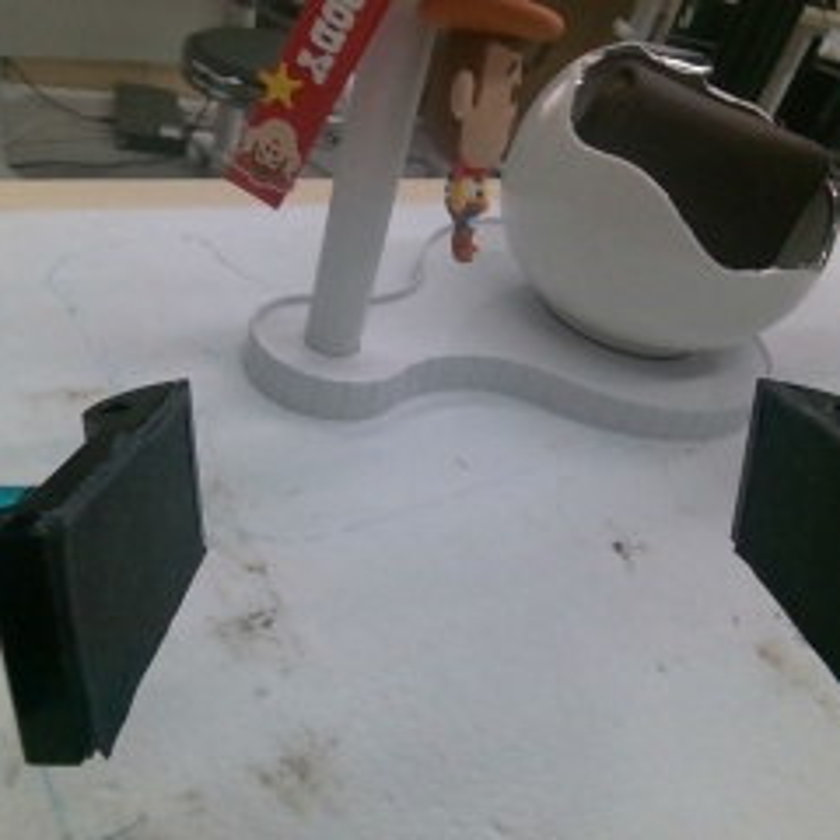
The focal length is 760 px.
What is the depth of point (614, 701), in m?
0.194
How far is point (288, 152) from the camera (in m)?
0.199
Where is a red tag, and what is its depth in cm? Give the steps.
Pixel: (327, 43)
Endpoints: (267, 70), (332, 105)
Size in pixels = √((332 − 267)² + (105 − 70)²) = 74 px
Physical size ≈ 1.8 cm
Depth = focal length × physical size ÷ size in pixels = 760 × 1.8 ÷ 74 = 18.5 cm
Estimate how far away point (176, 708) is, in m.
0.164
